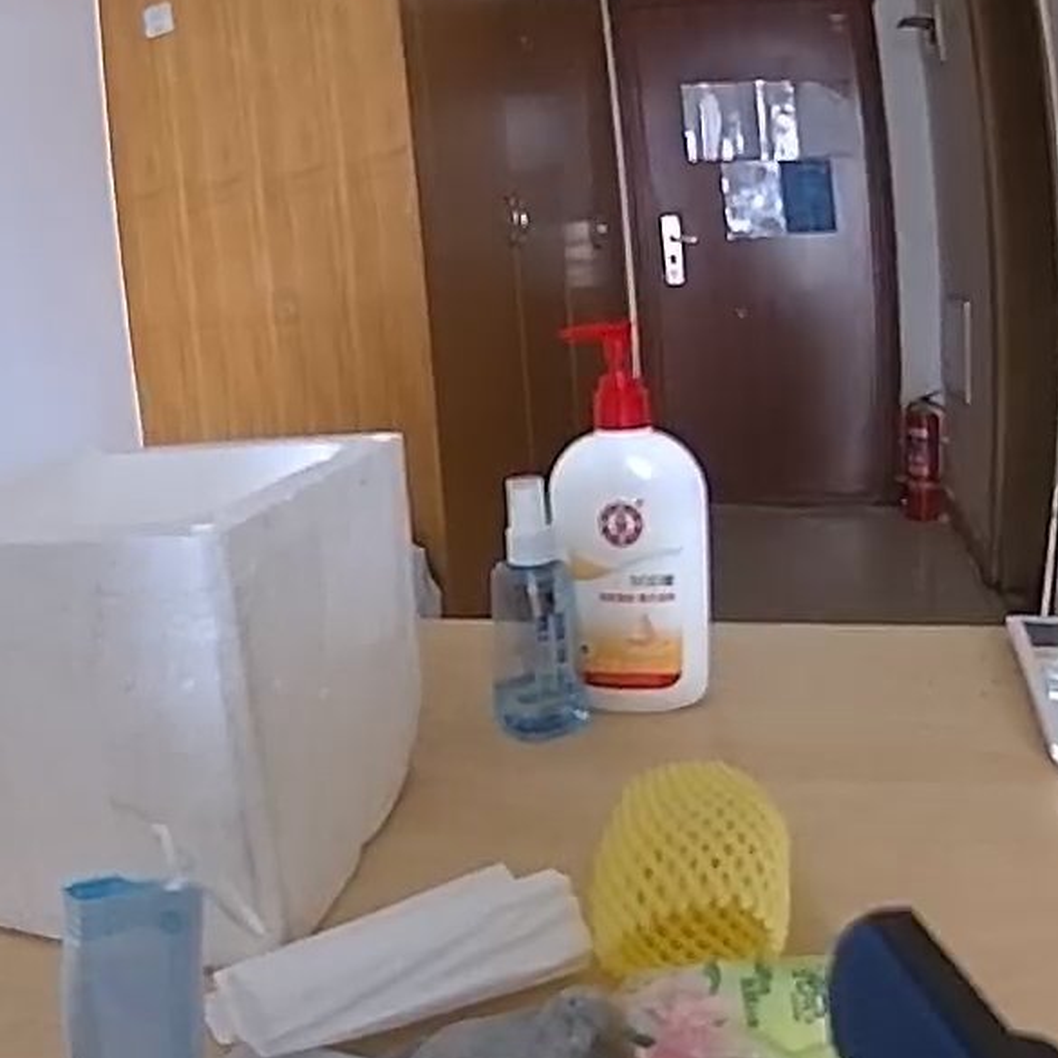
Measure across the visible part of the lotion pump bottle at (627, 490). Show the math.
Physical size ≈ 19.8 cm
Edges: (616, 323), (642, 711)
Size in pixels = √((642 - 616)² + (711 - 323)²) = 389 px
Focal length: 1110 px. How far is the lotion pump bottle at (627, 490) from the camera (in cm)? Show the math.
Depth = focal length × physical size / size in pixels = 1110 × 19.8 / 389 = 56.5 cm
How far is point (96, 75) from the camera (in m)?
1.867
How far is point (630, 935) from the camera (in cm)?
33.6
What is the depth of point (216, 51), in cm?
180.7
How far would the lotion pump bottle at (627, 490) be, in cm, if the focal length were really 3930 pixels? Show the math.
Depth = focal length × physical size / size in pixels = 3930 × 19.8 / 389 = 200.0 cm
